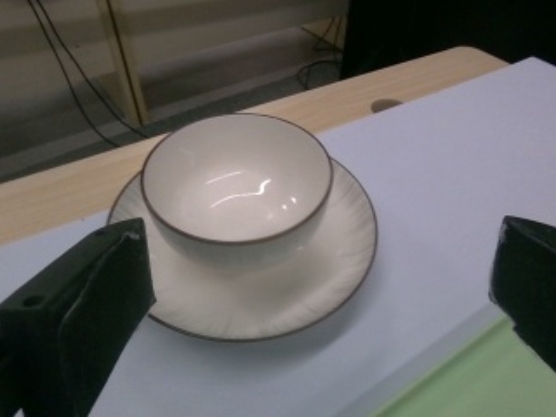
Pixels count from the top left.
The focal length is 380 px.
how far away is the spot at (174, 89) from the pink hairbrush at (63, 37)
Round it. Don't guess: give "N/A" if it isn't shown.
N/A
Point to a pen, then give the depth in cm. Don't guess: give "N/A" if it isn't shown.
N/A
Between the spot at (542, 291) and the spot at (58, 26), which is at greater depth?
the spot at (58, 26)
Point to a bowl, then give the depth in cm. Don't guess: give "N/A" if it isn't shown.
(235, 186), 29 centimeters
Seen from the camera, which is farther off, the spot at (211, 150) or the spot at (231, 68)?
the spot at (231, 68)
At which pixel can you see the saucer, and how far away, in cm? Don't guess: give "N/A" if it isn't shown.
(261, 304), 24 centimeters
